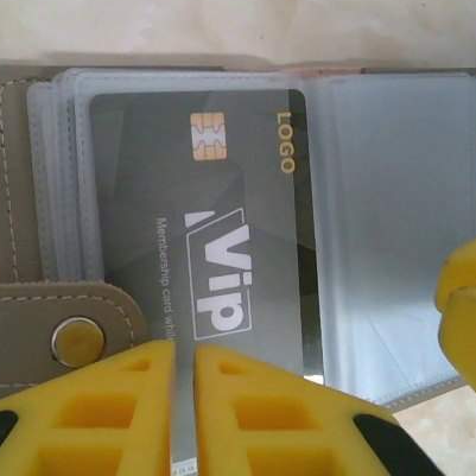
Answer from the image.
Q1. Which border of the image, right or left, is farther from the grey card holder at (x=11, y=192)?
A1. right

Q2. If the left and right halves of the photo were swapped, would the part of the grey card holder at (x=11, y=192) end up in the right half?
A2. yes

